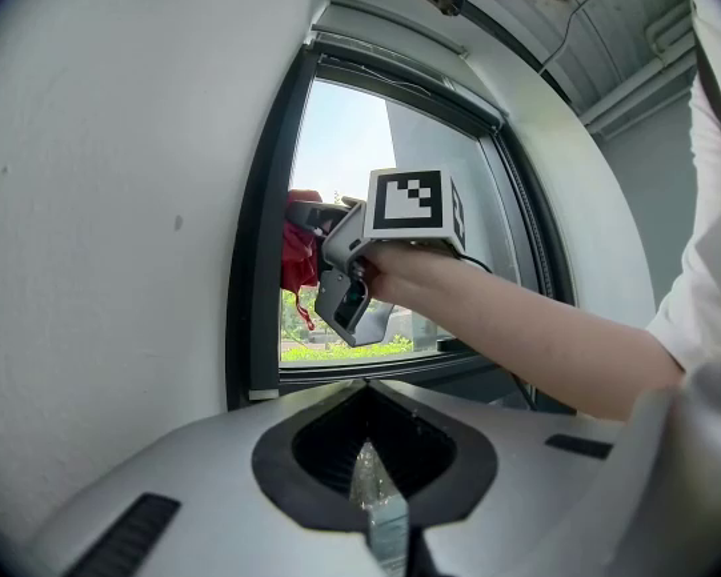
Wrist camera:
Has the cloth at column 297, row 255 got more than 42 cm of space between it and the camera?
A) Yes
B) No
B)

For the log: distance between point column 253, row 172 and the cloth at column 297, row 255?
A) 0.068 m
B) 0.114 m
B)

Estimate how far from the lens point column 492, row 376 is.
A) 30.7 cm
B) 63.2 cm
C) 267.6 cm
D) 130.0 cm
A)

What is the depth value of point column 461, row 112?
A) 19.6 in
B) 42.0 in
A)

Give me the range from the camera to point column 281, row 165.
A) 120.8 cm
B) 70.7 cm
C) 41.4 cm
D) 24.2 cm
D)

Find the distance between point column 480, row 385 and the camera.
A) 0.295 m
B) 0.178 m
A)

